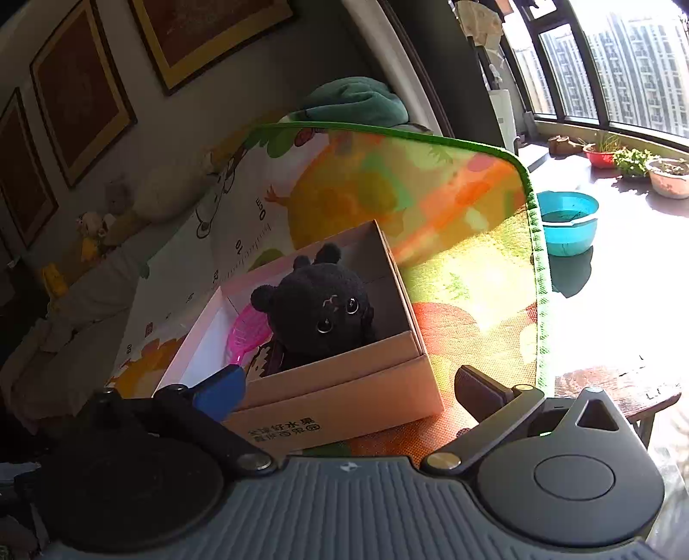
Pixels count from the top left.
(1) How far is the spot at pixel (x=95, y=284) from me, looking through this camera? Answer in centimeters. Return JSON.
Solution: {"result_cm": 139.3}
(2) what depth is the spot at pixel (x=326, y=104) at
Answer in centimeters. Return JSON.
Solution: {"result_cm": 59.8}
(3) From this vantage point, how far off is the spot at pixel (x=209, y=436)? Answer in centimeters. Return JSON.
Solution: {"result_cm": 6.4}
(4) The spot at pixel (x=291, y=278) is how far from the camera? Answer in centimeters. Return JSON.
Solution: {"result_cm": 21.4}
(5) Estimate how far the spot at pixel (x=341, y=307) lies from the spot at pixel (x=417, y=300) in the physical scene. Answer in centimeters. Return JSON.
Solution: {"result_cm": 11.1}
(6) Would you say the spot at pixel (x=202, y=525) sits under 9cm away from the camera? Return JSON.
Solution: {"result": true}
